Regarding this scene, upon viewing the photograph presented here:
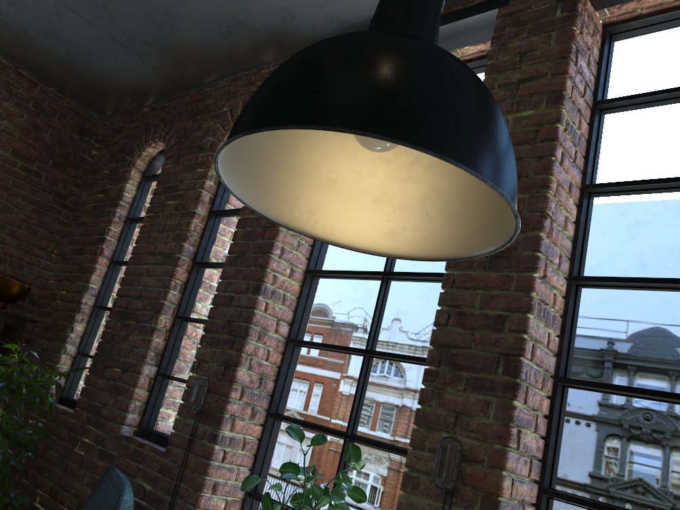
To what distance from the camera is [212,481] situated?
2450mm

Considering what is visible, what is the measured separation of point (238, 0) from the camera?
9.37 feet

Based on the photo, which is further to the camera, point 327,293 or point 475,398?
point 327,293

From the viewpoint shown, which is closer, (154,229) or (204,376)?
(204,376)

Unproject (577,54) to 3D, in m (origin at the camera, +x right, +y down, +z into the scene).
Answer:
(0.83, -0.70, 2.17)

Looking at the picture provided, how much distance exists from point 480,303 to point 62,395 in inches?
110

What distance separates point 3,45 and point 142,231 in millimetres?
1688

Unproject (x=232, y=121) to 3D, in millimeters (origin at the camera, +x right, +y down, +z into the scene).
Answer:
(-613, -760, 3331)

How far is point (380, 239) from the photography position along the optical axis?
4.24ft

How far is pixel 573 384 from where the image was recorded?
196 cm

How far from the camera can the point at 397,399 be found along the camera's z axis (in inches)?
92.7

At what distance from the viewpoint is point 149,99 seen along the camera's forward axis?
4.07 meters

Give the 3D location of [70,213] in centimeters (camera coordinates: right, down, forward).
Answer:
(-202, -31, 431)

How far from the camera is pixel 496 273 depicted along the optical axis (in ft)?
6.50

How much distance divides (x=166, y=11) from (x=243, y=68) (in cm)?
54

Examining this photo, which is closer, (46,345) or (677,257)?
(677,257)

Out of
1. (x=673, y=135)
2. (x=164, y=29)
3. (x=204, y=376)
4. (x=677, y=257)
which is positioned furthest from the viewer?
(x=164, y=29)

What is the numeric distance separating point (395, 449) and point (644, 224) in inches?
45.2

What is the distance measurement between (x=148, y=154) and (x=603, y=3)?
112 inches

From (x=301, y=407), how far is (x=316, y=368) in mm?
181

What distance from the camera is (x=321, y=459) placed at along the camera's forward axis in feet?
8.08

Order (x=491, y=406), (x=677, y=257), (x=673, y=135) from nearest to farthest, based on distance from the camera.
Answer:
(x=491, y=406), (x=677, y=257), (x=673, y=135)

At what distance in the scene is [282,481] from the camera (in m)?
2.54
